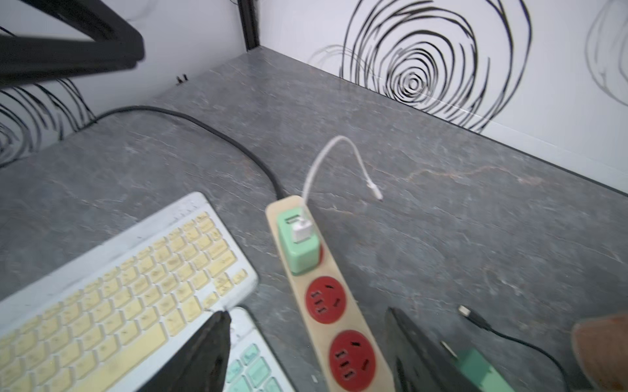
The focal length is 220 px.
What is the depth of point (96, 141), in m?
0.350
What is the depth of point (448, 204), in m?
0.289
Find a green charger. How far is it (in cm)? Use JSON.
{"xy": [302, 253], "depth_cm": 17.1}
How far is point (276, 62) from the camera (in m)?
0.509
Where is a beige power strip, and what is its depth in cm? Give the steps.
Pixel: (323, 332)
Edges: (299, 309), (350, 290)
Apparent size = √((350 - 299)² + (309 - 290)²) = 54 px
Real size ≈ 4.8 cm
Distance = focal length × real size / apparent size = 220 × 4.8 / 54 = 19.6 cm
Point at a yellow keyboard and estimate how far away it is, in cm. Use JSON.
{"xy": [129, 315], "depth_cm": 21.0}
